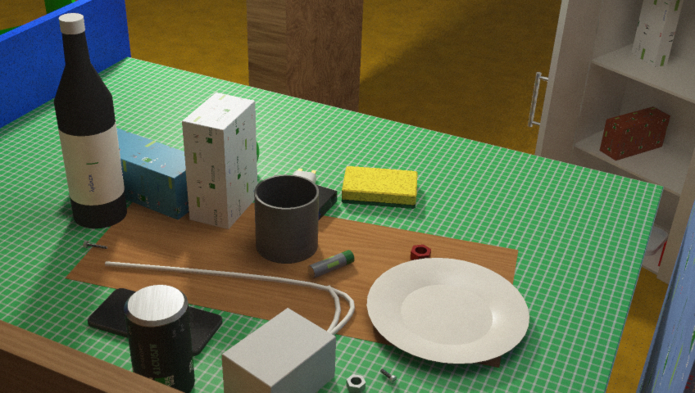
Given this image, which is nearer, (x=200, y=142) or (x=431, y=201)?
(x=200, y=142)

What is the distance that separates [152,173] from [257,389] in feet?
1.433

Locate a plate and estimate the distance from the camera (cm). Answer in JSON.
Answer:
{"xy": [447, 310], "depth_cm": 107.3}

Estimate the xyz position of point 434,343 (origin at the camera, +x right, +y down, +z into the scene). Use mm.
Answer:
(105, 177, 1020)

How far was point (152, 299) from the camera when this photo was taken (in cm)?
89.2

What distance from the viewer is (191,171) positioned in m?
1.183

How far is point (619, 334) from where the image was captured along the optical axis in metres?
1.053

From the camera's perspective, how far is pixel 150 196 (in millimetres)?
1236

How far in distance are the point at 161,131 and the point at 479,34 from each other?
230.6 cm

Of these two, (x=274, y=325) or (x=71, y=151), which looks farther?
(x=71, y=151)

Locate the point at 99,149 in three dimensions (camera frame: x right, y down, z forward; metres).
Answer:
(-0.335, -0.064, 1.143)

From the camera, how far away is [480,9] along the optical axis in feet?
12.371

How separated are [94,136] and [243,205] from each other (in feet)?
0.775

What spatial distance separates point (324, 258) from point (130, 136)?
0.369 metres

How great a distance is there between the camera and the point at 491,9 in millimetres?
3775

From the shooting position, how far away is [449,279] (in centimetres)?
112.2

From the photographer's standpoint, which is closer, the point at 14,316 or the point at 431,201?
the point at 14,316

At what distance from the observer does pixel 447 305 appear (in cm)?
108.2
